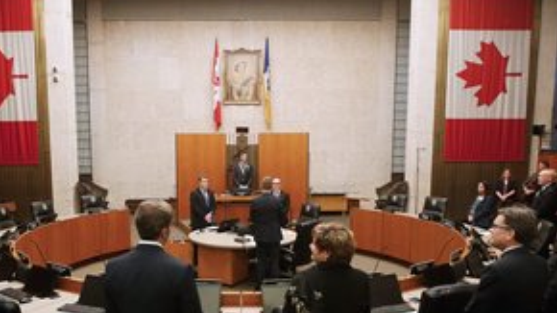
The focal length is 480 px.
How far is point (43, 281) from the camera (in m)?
4.398
